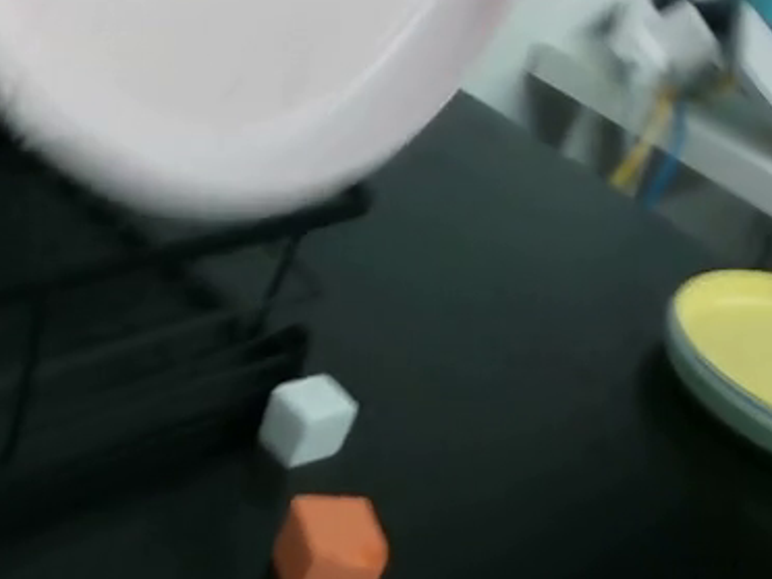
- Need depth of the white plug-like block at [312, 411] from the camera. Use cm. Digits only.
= 62.2
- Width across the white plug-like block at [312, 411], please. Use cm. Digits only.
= 5.0
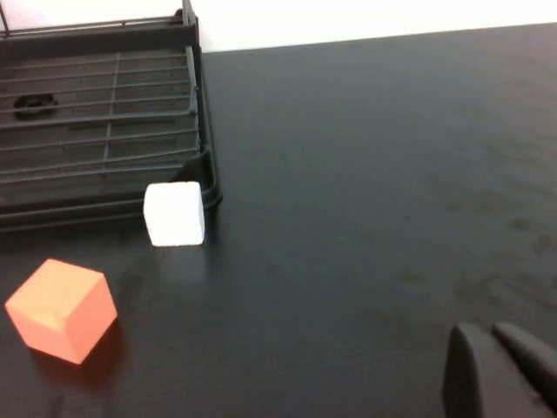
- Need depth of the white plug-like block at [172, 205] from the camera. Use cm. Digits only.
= 36.5
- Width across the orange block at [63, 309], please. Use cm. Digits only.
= 5.3
